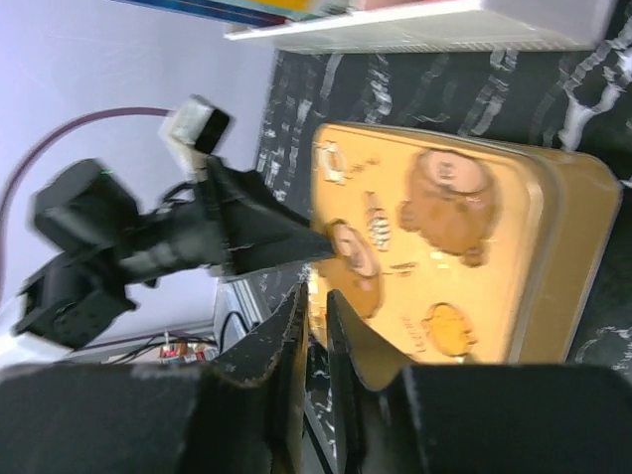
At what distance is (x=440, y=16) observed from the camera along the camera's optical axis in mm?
169

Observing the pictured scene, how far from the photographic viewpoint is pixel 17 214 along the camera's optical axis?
564 millimetres

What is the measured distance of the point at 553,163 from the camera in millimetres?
165

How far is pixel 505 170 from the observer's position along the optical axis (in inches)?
6.58

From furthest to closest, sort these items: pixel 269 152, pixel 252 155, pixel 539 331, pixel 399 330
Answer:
1. pixel 252 155
2. pixel 269 152
3. pixel 399 330
4. pixel 539 331

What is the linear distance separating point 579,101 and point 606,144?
0.027m

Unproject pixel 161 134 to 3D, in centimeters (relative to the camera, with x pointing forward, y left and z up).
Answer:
(58.3, 23.1, 15.3)

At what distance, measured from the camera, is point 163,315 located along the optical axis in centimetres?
85.3

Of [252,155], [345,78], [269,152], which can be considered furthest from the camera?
[252,155]

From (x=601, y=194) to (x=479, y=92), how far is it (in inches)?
4.23

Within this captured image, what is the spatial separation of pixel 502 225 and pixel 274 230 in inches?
6.78

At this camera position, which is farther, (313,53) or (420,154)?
(313,53)

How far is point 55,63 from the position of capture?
0.473 meters

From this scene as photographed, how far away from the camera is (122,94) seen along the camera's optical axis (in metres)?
0.526

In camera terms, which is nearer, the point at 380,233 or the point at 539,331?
the point at 539,331

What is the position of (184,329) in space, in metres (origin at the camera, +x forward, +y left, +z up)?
(0.896, 0.304, -0.213)

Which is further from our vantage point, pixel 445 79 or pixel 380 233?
pixel 445 79

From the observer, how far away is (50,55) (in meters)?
0.466

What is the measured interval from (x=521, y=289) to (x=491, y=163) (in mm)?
57

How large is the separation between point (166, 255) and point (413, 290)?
0.662 feet

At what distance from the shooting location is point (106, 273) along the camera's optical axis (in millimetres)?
322

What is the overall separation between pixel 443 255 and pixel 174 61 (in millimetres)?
479

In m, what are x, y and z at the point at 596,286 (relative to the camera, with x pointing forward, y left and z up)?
(0.196, -0.144, -0.025)
